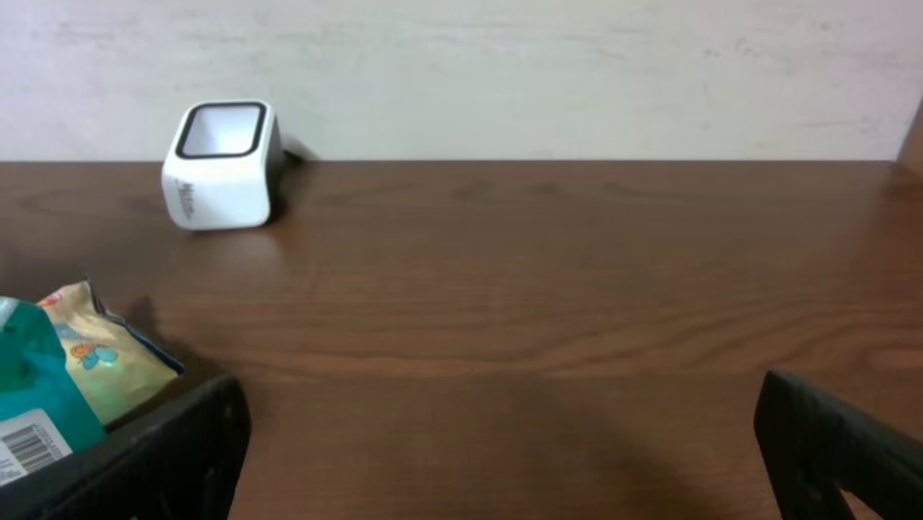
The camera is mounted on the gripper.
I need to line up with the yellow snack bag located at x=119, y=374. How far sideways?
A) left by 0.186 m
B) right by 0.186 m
A
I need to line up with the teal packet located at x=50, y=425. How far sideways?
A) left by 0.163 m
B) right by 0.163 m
A
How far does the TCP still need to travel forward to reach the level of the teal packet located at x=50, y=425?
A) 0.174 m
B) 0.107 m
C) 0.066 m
C
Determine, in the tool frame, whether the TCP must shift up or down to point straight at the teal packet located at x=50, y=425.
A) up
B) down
B
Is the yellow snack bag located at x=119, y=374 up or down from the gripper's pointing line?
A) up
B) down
B
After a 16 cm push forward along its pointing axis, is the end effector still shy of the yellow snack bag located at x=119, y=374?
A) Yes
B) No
B
